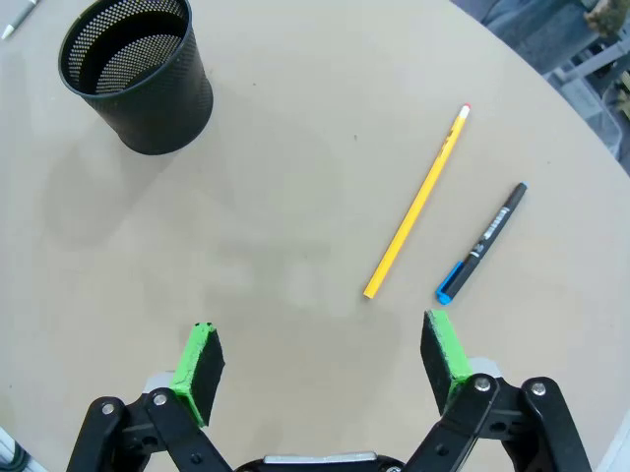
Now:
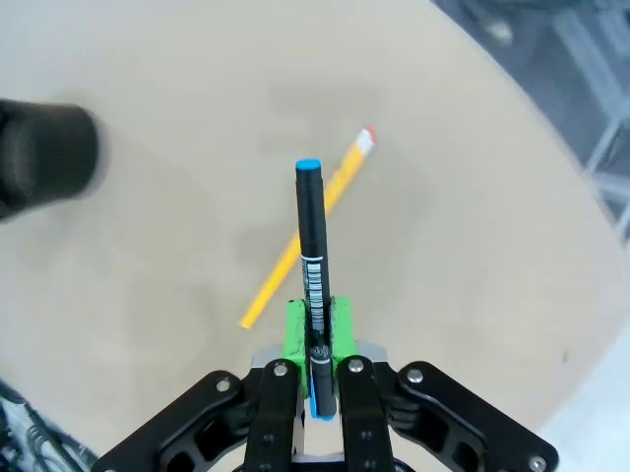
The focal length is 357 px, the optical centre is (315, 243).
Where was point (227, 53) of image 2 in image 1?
[340, 32]
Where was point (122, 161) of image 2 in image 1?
[231, 114]
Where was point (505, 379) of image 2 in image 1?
[600, 346]
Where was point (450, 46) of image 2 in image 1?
[501, 47]
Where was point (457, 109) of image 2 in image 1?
[517, 92]
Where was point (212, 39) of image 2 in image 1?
[324, 20]
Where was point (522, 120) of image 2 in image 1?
[560, 103]
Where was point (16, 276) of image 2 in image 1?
[49, 257]
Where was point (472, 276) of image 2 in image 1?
[560, 235]
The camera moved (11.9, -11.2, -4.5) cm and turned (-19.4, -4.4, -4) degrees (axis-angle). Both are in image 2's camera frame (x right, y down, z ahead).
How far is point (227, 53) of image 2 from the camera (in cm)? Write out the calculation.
Same point in image 1: (340, 32)
Lens distortion: too large to triangulate
Estimated depth ≈ 23.3 cm
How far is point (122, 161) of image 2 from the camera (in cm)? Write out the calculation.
Same point in image 1: (231, 114)
Lens distortion: too large to triangulate
Estimated depth ≈ 25.1 cm
